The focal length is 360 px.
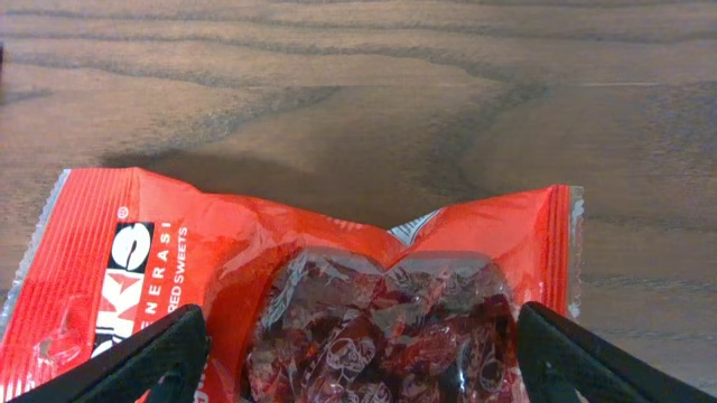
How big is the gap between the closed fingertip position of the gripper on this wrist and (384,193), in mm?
51

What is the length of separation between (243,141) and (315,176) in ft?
0.096

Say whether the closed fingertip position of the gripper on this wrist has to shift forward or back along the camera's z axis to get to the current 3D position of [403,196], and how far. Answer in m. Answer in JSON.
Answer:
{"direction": "forward", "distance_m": 0.033}

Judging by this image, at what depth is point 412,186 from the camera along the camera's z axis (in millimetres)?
128

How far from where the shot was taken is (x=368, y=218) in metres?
0.128

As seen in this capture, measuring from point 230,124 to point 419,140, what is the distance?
0.069m

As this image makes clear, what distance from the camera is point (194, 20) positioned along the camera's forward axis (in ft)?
0.450

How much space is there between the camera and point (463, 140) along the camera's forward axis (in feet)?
0.425

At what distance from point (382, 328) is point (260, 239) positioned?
0.039m

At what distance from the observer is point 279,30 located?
0.136m

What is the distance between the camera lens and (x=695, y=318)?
12.2 centimetres

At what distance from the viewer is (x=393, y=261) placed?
0.300 feet

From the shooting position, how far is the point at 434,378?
8.4 centimetres

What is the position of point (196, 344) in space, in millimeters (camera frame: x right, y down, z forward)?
(-40, 36, 90)

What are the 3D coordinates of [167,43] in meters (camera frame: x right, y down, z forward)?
(-0.071, -0.059, 0.137)

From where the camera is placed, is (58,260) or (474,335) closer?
(474,335)

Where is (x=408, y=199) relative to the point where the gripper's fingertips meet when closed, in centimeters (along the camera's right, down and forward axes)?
(1.9, -3.5, 3.3)

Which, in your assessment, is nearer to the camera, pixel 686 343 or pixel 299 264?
pixel 299 264

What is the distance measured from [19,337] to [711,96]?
238 millimetres

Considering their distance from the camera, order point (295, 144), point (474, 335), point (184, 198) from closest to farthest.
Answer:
point (474, 335)
point (184, 198)
point (295, 144)

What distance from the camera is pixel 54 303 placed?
0.347 feet

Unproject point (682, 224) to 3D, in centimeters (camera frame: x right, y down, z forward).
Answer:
(11.4, 0.9, 12.5)

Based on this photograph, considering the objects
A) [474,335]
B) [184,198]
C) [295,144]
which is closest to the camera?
[474,335]

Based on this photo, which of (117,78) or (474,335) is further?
(117,78)

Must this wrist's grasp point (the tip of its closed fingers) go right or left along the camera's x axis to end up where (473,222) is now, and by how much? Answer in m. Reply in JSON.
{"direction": "right", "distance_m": 0.032}

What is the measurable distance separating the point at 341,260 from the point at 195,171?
0.073 metres

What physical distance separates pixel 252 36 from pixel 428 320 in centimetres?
11.7
